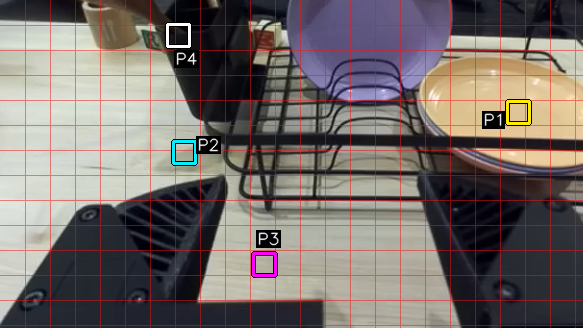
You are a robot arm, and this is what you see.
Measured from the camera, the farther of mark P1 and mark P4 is mark P1.
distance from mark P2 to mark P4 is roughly 12.9 centimetres
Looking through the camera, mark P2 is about 44.0 centimetres away.
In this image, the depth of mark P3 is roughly 33.9 centimetres.
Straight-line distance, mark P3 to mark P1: 29.3 centimetres.
